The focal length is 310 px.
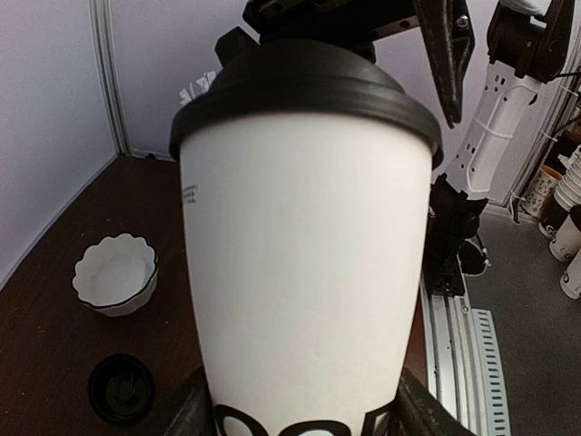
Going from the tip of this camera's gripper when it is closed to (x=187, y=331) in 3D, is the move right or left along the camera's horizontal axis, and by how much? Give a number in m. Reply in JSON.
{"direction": "left", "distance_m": 0.149}

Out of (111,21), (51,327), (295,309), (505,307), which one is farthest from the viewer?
(111,21)

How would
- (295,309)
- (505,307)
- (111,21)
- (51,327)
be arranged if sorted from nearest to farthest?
(295,309) < (51,327) < (505,307) < (111,21)

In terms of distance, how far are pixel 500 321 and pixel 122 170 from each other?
2.718 ft

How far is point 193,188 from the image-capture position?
0.071m

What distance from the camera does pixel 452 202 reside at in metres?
0.403

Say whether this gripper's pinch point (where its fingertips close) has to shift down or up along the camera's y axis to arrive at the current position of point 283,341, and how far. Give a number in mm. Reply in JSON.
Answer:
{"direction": "up", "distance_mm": 28}

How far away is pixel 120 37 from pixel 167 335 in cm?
64.3

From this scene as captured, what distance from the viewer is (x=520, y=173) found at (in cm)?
59.2

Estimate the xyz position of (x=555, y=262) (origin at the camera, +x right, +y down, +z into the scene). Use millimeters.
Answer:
(575, 78, 516)

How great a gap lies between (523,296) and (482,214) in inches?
8.90

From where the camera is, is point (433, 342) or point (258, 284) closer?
point (258, 284)

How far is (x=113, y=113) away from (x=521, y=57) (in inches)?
32.47

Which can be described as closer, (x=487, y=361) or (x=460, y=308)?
(x=487, y=361)

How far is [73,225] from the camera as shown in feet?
1.604

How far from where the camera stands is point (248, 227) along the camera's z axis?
0.063 metres

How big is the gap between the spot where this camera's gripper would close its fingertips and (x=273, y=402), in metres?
0.030

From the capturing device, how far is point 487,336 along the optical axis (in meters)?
0.390

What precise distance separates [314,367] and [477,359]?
16.67 inches

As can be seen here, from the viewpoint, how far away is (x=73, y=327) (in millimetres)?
345

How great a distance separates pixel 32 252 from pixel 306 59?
0.630 m

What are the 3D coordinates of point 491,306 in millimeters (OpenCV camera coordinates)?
(323, 133, 431)

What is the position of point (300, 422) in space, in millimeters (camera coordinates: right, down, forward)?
(1, 48, 65)

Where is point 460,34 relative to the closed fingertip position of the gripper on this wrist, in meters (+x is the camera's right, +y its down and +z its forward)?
(0.077, -0.146, 0.020)

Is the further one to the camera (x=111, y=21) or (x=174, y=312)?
(x=111, y=21)

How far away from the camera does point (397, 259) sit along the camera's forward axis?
0.222 feet

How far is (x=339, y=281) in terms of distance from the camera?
63mm
